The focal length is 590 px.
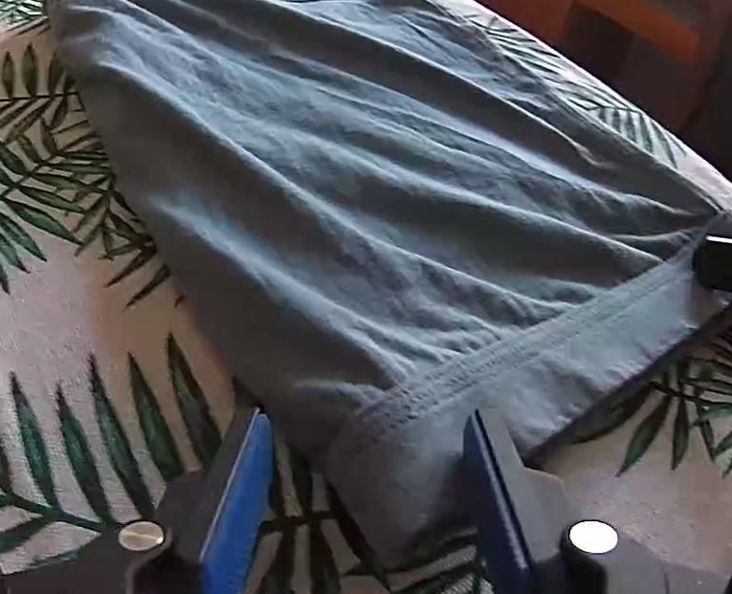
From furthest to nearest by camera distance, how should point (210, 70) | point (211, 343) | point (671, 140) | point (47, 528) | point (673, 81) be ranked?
point (673, 81) > point (671, 140) > point (210, 70) > point (211, 343) > point (47, 528)

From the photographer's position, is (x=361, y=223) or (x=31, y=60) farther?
(x=31, y=60)

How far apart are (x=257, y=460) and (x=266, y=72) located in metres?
0.182

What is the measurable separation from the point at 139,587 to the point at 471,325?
11.3cm

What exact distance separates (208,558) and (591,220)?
0.607 feet

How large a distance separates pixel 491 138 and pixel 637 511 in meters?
0.156

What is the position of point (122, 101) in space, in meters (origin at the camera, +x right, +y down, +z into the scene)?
(-0.087, -0.069, 0.192)

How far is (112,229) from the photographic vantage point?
177mm

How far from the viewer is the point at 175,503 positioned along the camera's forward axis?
87mm

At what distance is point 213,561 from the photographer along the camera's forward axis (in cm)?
7.6

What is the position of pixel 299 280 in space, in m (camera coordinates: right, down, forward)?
(-0.018, -0.004, 0.159)

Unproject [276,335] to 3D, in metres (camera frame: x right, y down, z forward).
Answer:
(-0.022, 0.010, 0.147)

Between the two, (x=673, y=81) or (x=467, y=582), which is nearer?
(x=467, y=582)

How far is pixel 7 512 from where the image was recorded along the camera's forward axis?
4.49 inches

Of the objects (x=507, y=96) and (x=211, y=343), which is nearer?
(x=211, y=343)

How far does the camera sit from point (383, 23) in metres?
0.297

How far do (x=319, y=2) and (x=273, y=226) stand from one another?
19.7cm

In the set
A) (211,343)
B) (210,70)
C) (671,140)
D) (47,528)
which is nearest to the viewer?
(47,528)

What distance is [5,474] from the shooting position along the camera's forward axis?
0.119m

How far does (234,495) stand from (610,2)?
1.299 meters

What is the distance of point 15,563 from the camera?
107 mm

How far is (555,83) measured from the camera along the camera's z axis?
0.303m

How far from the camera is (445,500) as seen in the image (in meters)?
0.121
